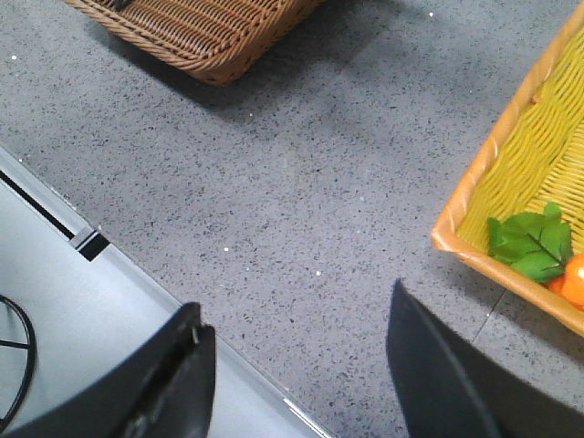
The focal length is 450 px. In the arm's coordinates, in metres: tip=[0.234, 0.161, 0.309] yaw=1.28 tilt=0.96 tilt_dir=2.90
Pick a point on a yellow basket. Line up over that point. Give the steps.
Yellow basket: at (527, 164)
Spot straight below the gripper: below the picture
Gap right in the picture ≈ 0.156 m
Gap up in the picture ≈ 0.168 m
Picture right, in the arm's axes = (cos(yaw), sin(yaw)) = (cos(1.28), sin(1.28)) = (0.287, 0.958)
Picture up, in the arm's axes = (-sin(yaw), cos(yaw)) = (-0.958, 0.287)
Move = gap right × picture right + gap up × picture up = 0.156 × (0.287, 0.958) + 0.168 × (-0.958, 0.287) = (-0.116, 0.198) m
Goal = tip + move = (0.234, 0.161) + (-0.116, 0.198) = (0.118, 0.359) m
Length of the move = √((-0.116)² + 0.198²) = 0.229 m
Lined up before moving (within 0.02 m)? 0.229 ≥ 0.02, so no
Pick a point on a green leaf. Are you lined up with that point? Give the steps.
Green leaf: at (532, 242)
Spot straight below the gripper: below the picture
Gap right in the picture ≈ 0.134 m
Gap up in the picture ≈ 0.099 m
Picture right, in the arm's axes = (cos(yaw), sin(yaw)) = (cos(1.28), sin(1.28)) = (0.287, 0.958)
Picture up, in the arm's axes = (-sin(yaw), cos(yaw)) = (-0.958, 0.287)
Move = gap right × picture right + gap up × picture up = 0.134 × (0.287, 0.958) + 0.099 × (-0.958, 0.287) = (-0.056, 0.157) m
Goal = tip + move = (0.234, 0.161) + (-0.056, 0.157) = (0.178, 0.318) m
Length of the move = √((-0.056)² + 0.157²) = 0.167 m
Lined up (within 0.02 m)? 0.167 ≥ 0.02, so no
